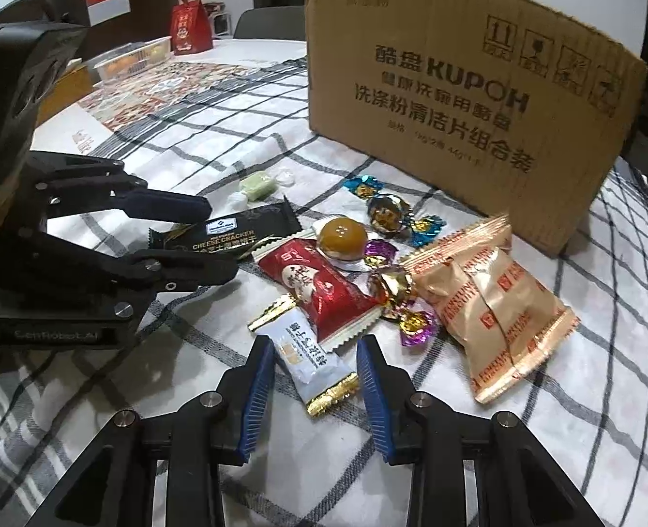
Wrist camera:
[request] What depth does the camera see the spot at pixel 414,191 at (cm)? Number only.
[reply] 20.7
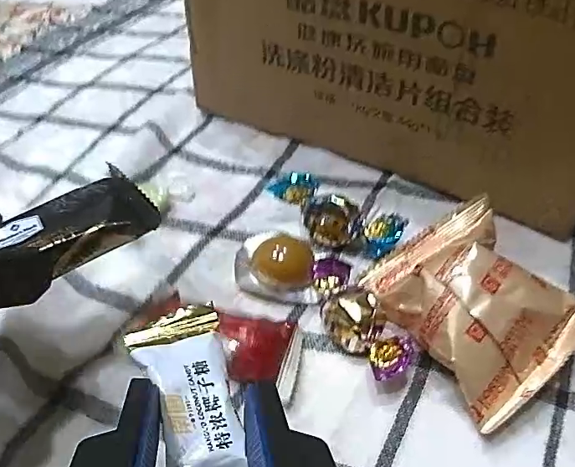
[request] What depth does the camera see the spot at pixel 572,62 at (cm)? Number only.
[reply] 18.6
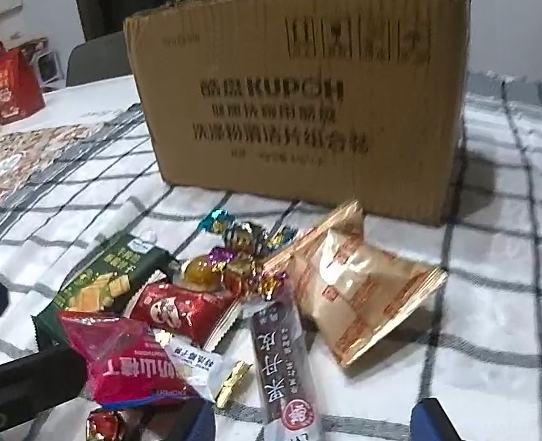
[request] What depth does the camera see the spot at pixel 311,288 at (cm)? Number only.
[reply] 19.2
